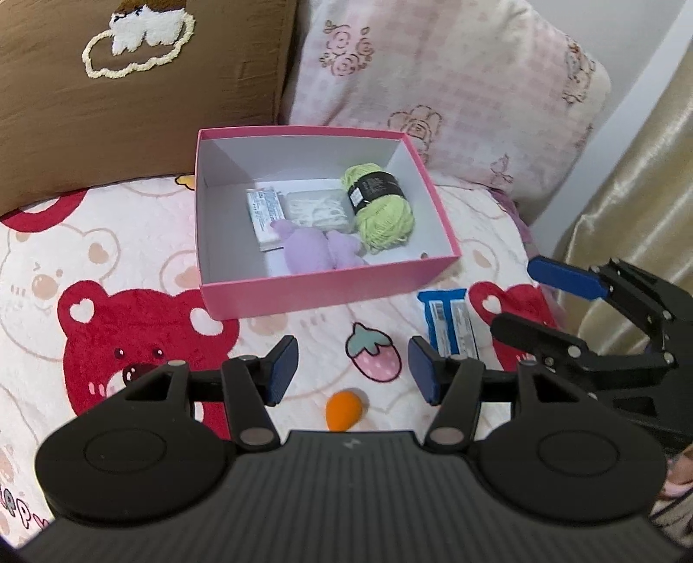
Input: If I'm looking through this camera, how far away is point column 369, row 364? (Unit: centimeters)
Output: Roughly 38.8 centimeters.
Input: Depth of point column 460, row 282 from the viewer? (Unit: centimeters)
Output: I'd estimate 48.6 centimeters.
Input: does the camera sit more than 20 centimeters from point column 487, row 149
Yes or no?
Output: yes
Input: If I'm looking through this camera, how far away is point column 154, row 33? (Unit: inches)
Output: 9.8 inches, roughly.
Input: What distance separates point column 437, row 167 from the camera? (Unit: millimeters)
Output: I'd estimate 551 millimeters.
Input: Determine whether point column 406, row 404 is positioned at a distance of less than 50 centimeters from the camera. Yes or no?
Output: yes
